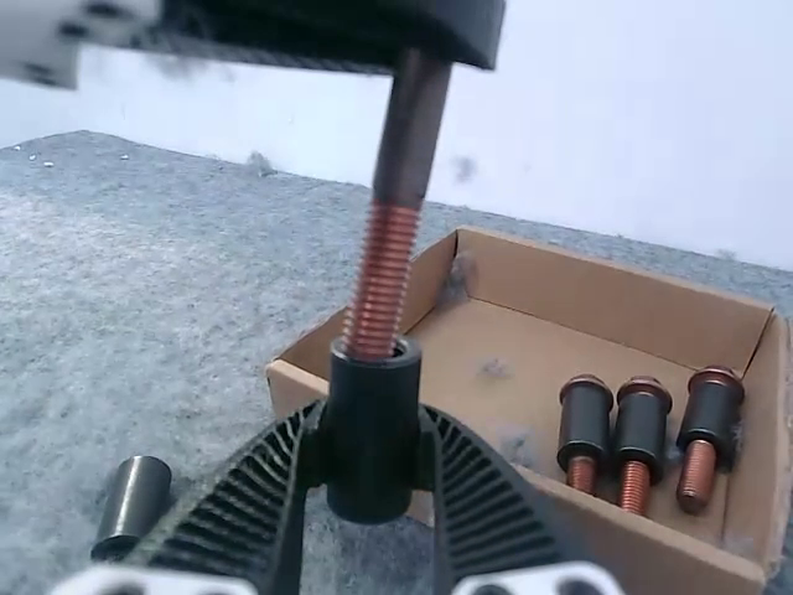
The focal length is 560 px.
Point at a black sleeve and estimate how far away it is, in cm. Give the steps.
Pixel: (374, 398)
Edges: (320, 430), (419, 432)
Size in pixels = √((419 - 320)² + (432 - 430)²) = 99 px
True size ≈ 2.0 cm
Depth = focal length × true size / size in pixels = 560 × 2.0 / 99 = 11.3 cm
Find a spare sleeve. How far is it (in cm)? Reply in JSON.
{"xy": [129, 503], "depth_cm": 17.9}
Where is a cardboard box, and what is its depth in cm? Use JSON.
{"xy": [618, 305], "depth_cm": 26.7}
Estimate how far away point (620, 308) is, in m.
0.267
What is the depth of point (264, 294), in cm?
31.3
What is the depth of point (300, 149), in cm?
48.9
